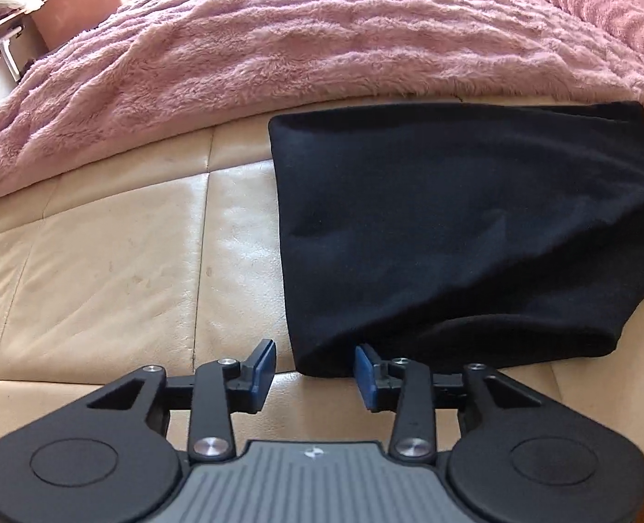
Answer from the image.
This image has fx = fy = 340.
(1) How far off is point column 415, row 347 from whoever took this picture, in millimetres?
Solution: About 159mm
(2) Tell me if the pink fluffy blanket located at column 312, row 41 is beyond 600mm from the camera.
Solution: No
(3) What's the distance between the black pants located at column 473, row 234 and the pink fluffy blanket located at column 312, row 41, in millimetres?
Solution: About 267mm
